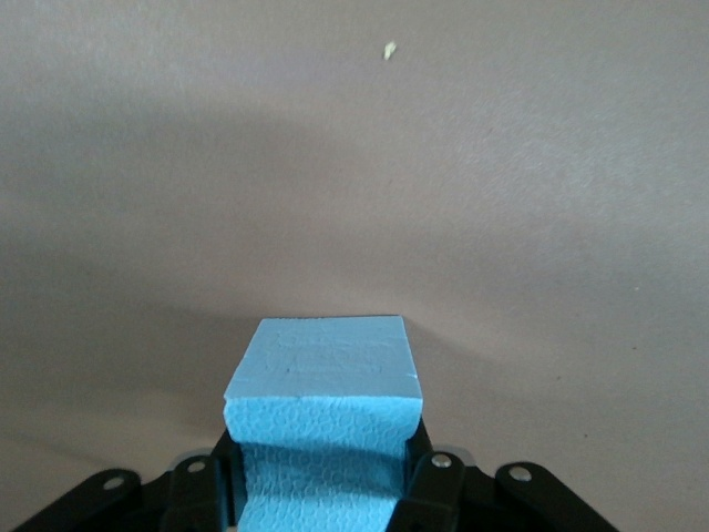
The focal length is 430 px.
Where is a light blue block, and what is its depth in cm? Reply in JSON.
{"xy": [324, 407], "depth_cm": 12.5}
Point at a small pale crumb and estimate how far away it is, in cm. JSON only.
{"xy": [390, 49], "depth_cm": 14.8}
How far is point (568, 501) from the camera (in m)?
0.10
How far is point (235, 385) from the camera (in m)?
0.13
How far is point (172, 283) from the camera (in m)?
0.17
